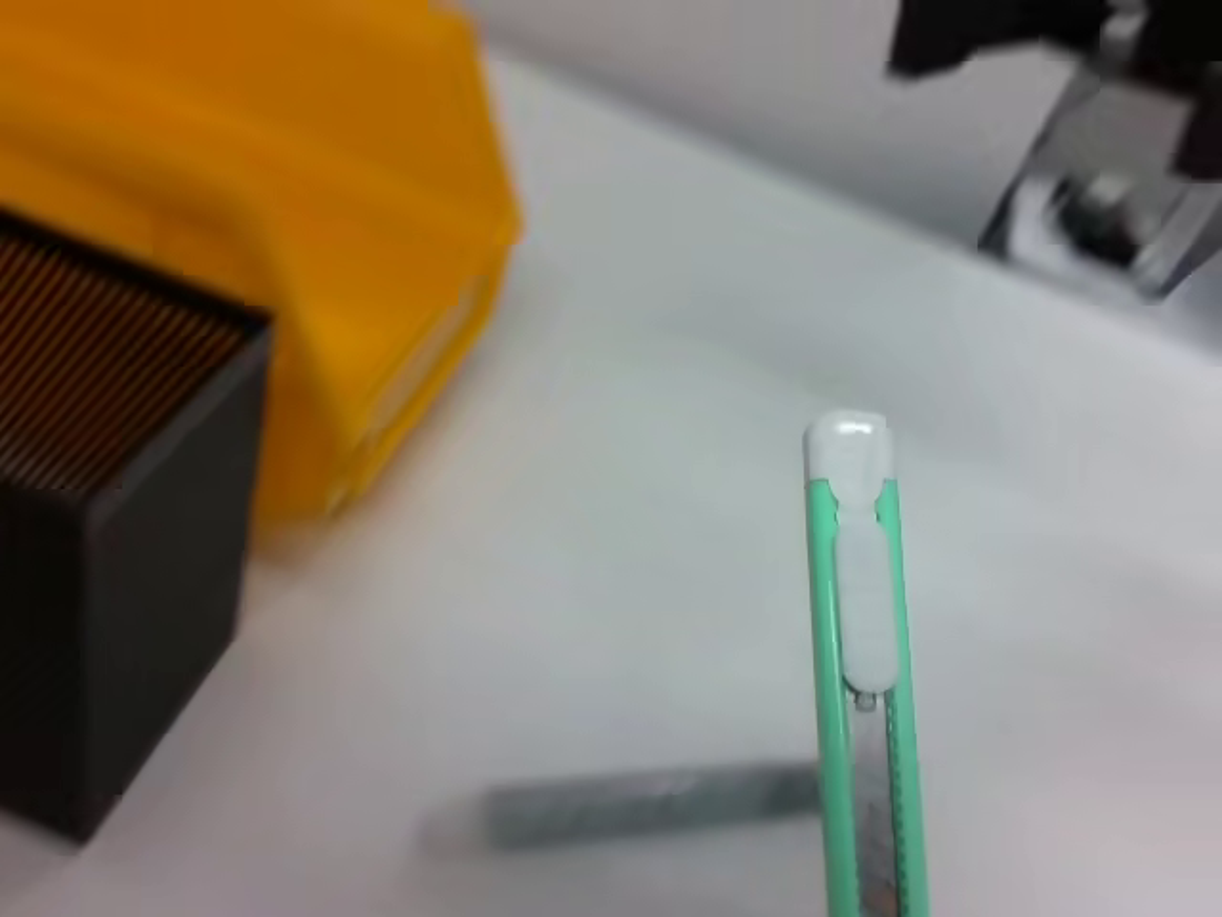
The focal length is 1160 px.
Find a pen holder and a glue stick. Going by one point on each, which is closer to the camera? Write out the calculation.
Pen holder: pixel (96, 497), depth: about 20.5 cm
Glue stick: pixel (650, 803), depth: about 30.7 cm
Depths: 20.5 < 30.7
Closer: pen holder
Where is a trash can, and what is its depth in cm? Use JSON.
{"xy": [251, 249], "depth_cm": 27.7}
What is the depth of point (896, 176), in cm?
66.7
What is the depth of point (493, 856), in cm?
29.5
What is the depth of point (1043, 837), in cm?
34.9
